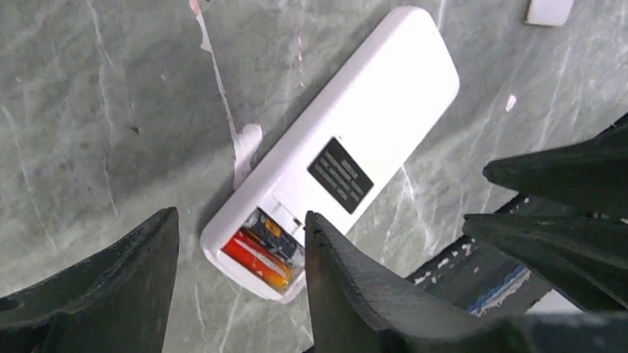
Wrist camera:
the black label seen at (334, 169) camera distance: 19.2 cm.
the black label seen at (334, 169) width, estimated: 1.6 cm.
Euclidean distance the dark battery seen at (263, 227) to the black label seen at (334, 169): 3.7 cm.
camera-to-dark battery seen at (263, 227) distance: 18.7 cm.
